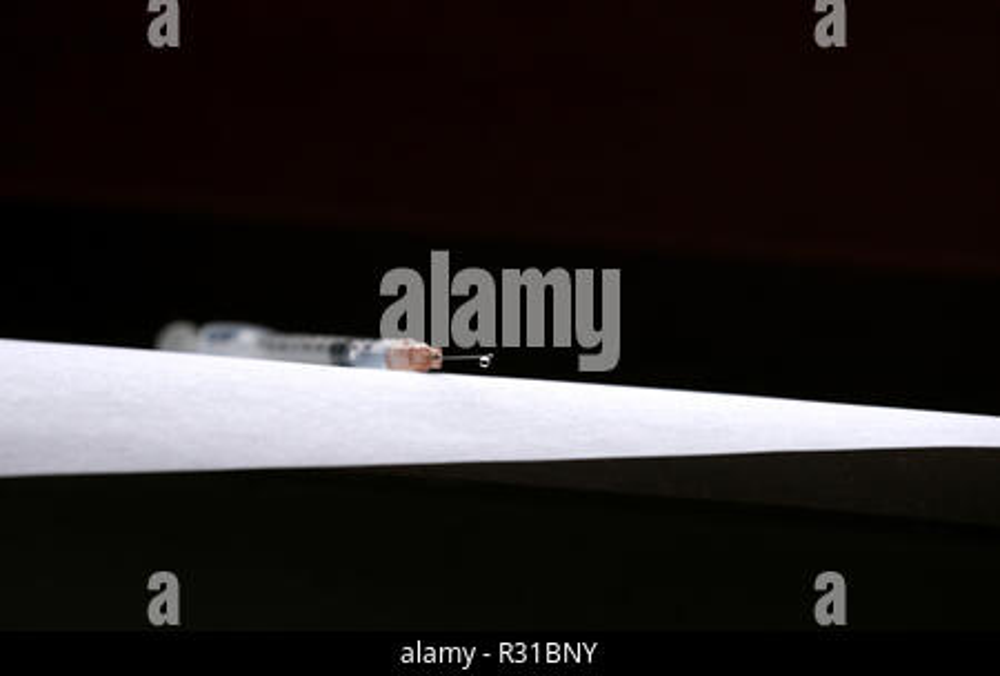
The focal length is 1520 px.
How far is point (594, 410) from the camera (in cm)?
30.8
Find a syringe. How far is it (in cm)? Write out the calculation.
Location: (307, 345)
Opposite edges: (161, 336), (490, 363)
Size in the image = √((490 - 161)² + (363 - 336)²) = 330 px
Actual size ≈ 10.5 cm
Distance from the camera = focal length × actual size / size in the image = 1520 × 10.5 / 330 = 48.4 cm
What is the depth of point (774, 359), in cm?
48.4
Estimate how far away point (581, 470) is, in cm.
29.4
